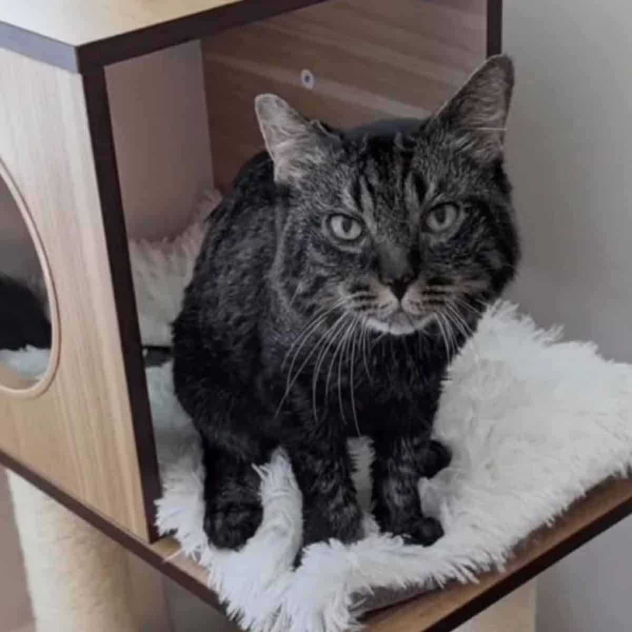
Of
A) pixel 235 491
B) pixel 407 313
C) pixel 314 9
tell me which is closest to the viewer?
pixel 407 313

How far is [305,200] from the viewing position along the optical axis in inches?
31.6

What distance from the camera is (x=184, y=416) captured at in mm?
1012

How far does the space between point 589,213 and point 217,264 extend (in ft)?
1.40

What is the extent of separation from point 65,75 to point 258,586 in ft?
1.18

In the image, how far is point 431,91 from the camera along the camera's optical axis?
103 centimetres

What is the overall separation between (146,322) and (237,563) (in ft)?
1.18

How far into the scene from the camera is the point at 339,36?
3.54ft

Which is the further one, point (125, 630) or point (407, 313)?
point (125, 630)

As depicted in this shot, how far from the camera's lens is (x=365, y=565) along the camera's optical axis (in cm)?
82

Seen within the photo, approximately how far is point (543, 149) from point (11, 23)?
1.90 feet

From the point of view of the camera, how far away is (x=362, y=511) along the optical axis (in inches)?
35.1

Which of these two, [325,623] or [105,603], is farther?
[105,603]

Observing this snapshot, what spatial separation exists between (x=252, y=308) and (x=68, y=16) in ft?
0.79

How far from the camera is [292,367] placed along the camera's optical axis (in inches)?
32.7

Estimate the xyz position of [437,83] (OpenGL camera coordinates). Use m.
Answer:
(0.10, 0.20, -1.02)

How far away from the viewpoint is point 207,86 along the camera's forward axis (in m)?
1.26

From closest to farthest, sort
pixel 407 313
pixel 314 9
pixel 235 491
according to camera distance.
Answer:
pixel 407 313 → pixel 235 491 → pixel 314 9

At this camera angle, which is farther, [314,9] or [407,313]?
[314,9]

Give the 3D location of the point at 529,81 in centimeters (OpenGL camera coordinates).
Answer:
(21, 23, -117)

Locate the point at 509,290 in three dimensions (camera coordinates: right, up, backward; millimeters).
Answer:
(203, 27, -1262)

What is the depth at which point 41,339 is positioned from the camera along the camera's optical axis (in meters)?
0.94

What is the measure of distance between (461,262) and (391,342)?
7cm
